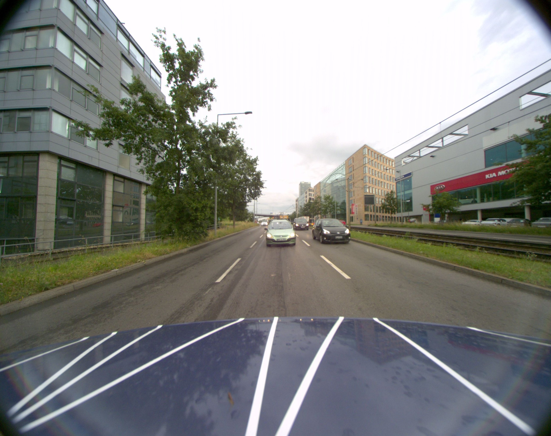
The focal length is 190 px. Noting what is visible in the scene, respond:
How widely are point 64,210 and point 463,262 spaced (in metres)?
26.5

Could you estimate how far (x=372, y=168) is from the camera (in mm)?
71698

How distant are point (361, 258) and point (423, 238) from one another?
11057mm

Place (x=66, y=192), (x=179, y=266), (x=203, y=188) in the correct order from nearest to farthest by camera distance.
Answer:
(x=179, y=266) < (x=203, y=188) < (x=66, y=192)

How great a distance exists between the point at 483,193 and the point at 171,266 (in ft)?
192

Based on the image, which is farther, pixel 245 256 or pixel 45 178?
pixel 45 178

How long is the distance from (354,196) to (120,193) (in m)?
75.3

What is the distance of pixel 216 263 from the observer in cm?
759

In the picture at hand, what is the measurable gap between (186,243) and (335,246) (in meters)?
9.12

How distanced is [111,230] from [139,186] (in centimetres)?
691

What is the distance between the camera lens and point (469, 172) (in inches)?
1349

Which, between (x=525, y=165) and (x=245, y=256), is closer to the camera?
(x=245, y=256)

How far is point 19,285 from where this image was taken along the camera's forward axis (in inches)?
163

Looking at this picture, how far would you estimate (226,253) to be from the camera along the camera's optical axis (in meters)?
9.84

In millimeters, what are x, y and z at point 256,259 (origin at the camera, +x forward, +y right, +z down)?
(8197, -860, 1648)

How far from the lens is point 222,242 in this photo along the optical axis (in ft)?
48.1

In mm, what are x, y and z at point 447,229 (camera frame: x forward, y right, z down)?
(26758, 23623, 1243)

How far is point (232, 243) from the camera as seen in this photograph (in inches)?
554

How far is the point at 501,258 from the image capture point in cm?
710

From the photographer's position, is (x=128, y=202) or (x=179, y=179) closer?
(x=179, y=179)

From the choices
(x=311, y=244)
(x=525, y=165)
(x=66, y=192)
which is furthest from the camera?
(x=525, y=165)

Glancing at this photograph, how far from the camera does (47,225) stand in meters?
15.1

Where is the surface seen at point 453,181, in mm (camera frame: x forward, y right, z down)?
(37091, 33890, -7402)
